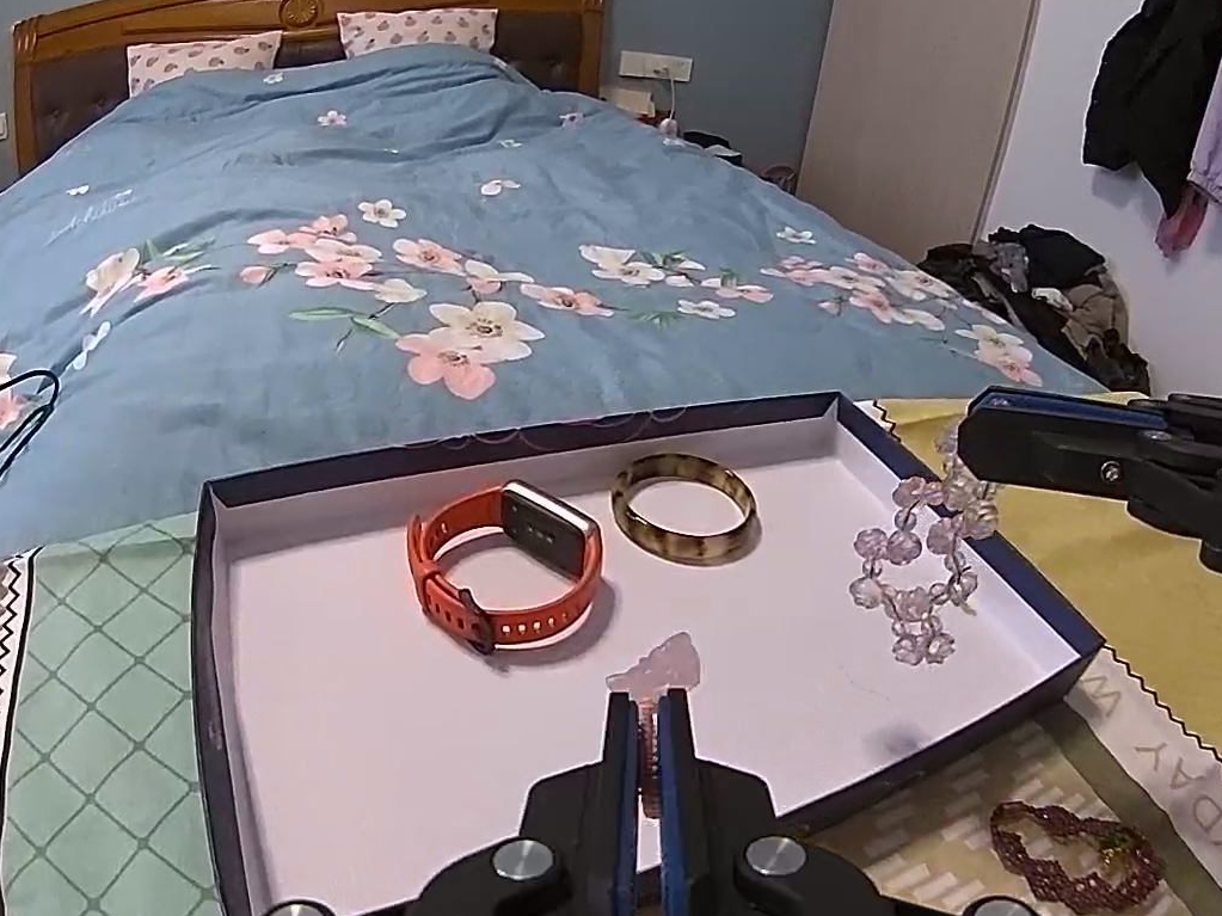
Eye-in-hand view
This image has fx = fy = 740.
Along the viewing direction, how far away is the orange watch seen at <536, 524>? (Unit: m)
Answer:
The depth is 0.271 meters.
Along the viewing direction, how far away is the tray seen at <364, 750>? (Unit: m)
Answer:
The depth is 0.205 meters.
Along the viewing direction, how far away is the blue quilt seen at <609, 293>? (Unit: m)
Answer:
The depth is 0.732 meters.
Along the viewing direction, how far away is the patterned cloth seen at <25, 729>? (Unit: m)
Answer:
The depth is 0.177 meters.
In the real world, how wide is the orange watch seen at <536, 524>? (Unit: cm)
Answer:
roughly 6.7 centimeters
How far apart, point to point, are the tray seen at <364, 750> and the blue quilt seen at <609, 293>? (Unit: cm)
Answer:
I'd say 61.2 centimeters.
